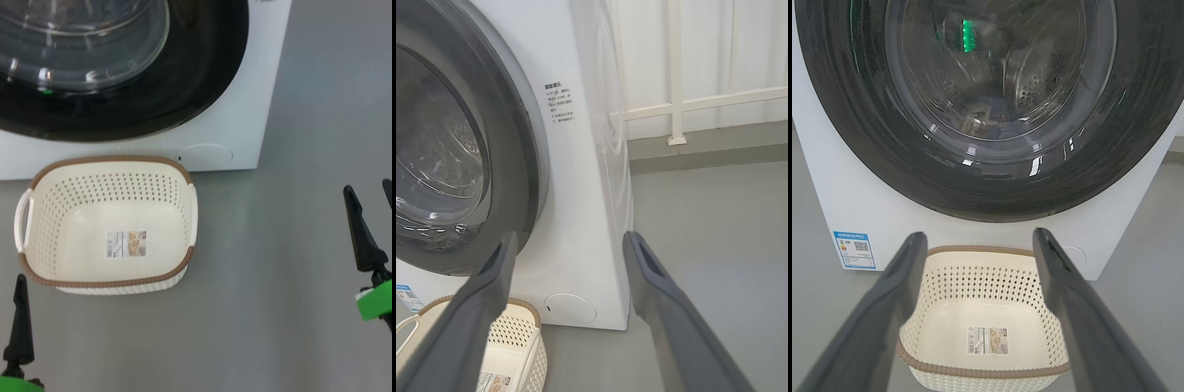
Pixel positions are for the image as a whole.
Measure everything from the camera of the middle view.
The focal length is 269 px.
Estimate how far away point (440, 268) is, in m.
0.472
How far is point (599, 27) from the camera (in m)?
0.385
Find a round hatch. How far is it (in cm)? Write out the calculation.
Position in the image: (569, 308)
Edge pixels: (546, 308), (595, 311)
Span in pixels = √((595 − 546)² + (311 − 308)²) = 49 px
Real span ≈ 9.5 cm
Distance = focal length × real span / span in pixels = 269 × 9.5 / 49 = 52.2 cm
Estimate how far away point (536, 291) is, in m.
0.503
